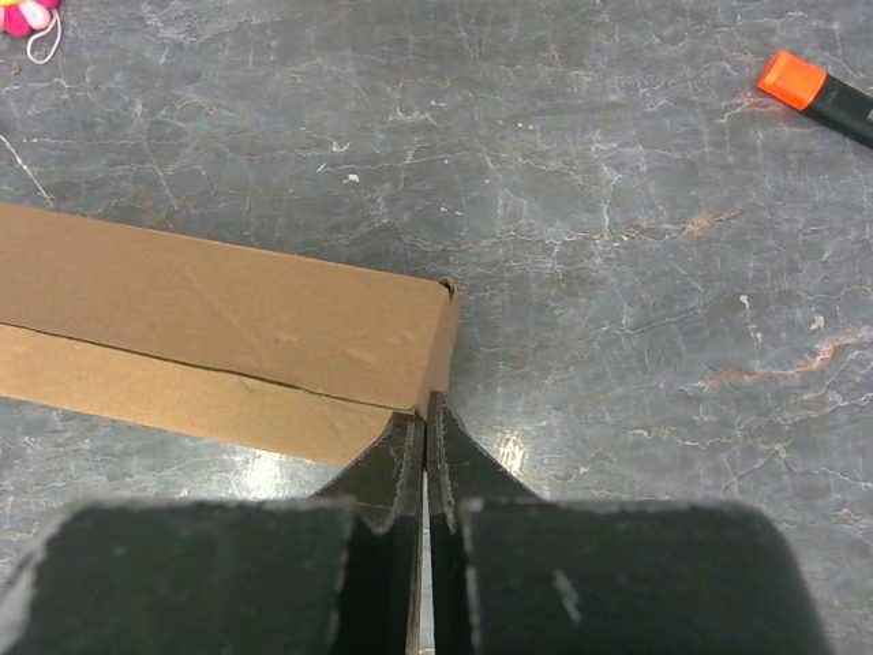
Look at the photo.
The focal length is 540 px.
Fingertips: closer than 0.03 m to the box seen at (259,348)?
Nope
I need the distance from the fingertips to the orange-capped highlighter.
Approximately 0.346 m
